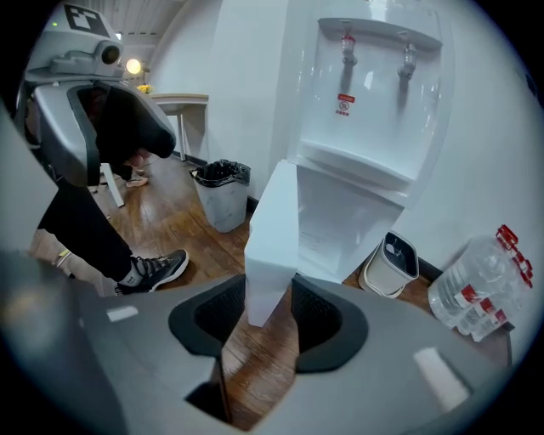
Operator: Which one is more in the foreground, point (355, 176) or point (212, 263)?
Robot: point (355, 176)
Operator: What is the distance between the camera and point (189, 144) (centimetres)? Round it. Just the number.
Robot: 137
Operator: Tell me the distance from the viewpoint to point (158, 211). (Unit: centimetres) Round it. Just the number.
Robot: 65
Operator: Farther one, point (244, 120) or point (285, 100)?
Robot: point (244, 120)
Operator: So how far away from us is point (288, 108) in this picture (centimetres)? Round it. Just the number.
Robot: 46
Operator: How far from point (288, 108) is point (212, 263) (centimetres)? Round it. Just the number.
Robot: 72
